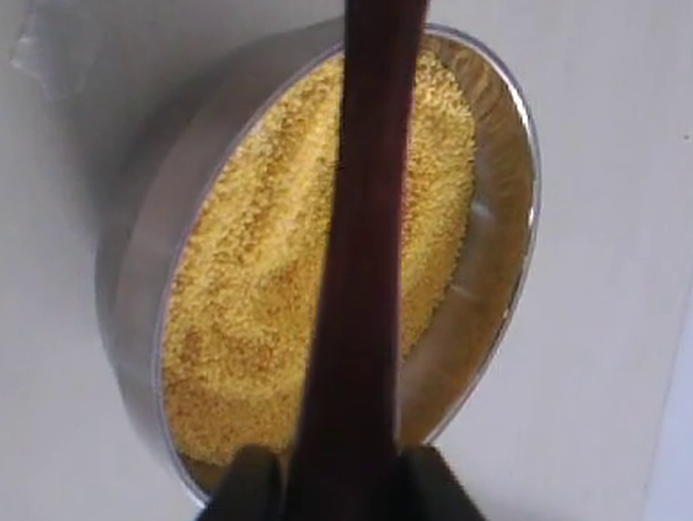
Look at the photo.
Is pixel column 647, row 468 in excess of 30 centimetres from the lens?
Answer:
Yes
Give me the range from the camera to pixel column 349, row 159.
Answer:
10.7 centimetres
I want to know how far pixel column 31, row 472 is from the camera.
Answer:
25.4 centimetres
Is the gap between the camera and pixel column 496, row 144 smaller than 35 centimetres?
Answer:
Yes
What's the distance from my viewpoint to pixel column 121, row 79?
Answer:
23.0 centimetres
How far does the camera sit from pixel column 173, row 356?
Answer:
21.1 centimetres
What's the distance to pixel column 191, row 182 from the camera position?
Answer:
18.6 centimetres
